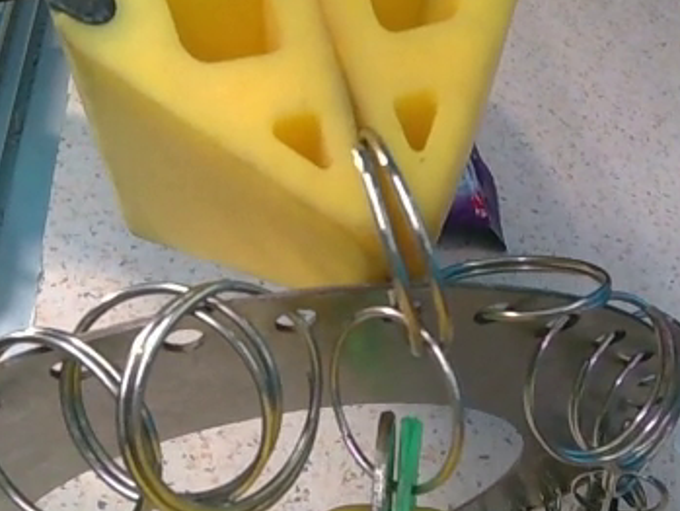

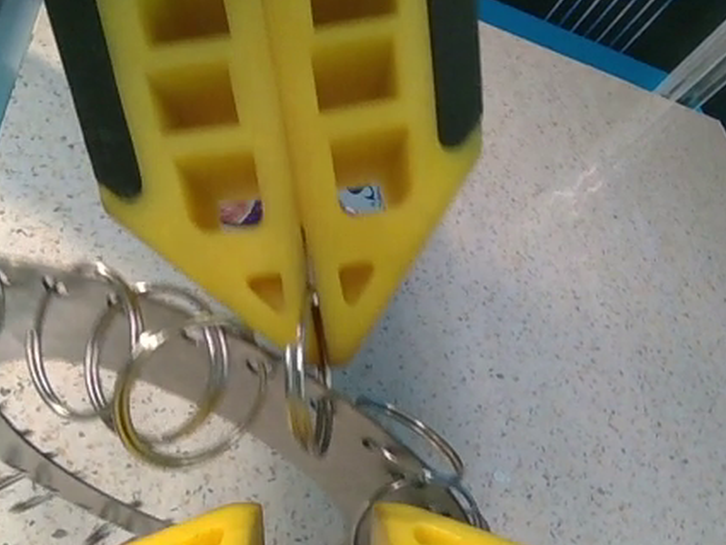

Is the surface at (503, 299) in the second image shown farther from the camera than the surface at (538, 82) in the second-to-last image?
No.
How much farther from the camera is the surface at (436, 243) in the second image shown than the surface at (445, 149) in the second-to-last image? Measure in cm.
36.5 cm.
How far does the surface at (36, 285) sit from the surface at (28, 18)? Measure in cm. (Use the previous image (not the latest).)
21.7 cm.
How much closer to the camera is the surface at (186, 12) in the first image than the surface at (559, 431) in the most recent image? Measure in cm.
32.2 cm.
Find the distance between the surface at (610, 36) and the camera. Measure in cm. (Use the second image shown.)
78.5 cm.
